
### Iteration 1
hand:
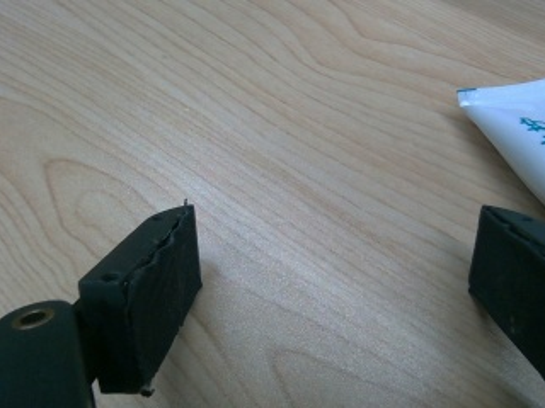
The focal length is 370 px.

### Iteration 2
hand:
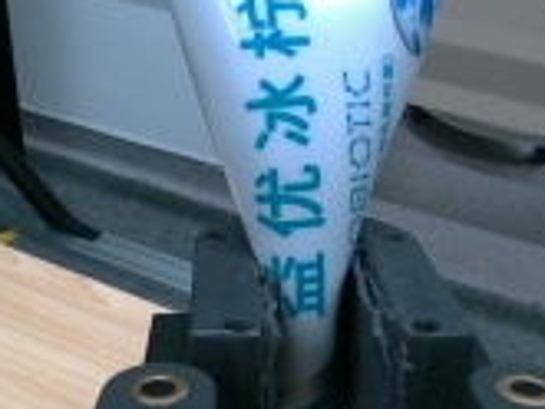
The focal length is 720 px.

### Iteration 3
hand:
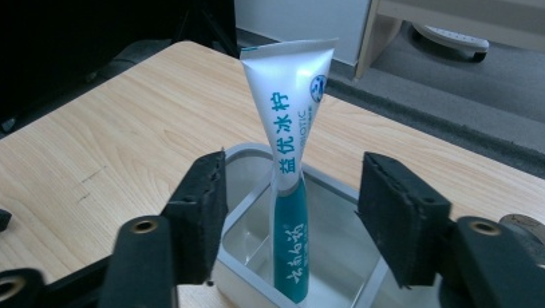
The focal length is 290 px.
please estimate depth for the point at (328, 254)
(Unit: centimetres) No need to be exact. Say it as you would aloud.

twenty-two centimetres

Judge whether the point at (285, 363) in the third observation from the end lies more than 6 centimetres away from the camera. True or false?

true

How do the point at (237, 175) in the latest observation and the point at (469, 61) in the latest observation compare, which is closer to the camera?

the point at (237, 175) in the latest observation

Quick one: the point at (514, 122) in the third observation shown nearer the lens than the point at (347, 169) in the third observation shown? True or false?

false

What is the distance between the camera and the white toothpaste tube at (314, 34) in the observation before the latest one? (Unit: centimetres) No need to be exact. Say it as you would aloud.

eight centimetres

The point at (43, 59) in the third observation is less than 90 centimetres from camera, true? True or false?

false

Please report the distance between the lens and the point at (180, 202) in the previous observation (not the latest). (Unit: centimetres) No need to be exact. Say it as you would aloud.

one hundred sixty-five centimetres

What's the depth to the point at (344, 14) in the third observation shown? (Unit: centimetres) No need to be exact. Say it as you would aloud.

one hundred twenty-nine centimetres

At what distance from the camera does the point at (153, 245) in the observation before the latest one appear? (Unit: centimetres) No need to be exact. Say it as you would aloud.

one hundred fifty-three centimetres

